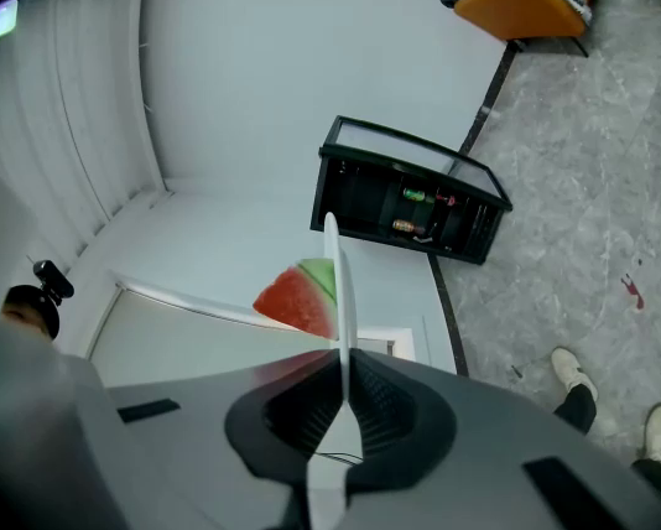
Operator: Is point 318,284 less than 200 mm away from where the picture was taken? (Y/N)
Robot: Y
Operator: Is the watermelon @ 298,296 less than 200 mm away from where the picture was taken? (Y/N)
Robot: Y
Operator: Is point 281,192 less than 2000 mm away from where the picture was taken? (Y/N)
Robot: Y
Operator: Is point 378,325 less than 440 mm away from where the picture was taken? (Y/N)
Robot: N
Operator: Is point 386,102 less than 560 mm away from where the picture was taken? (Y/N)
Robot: N
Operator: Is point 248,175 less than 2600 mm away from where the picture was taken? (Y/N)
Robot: Y
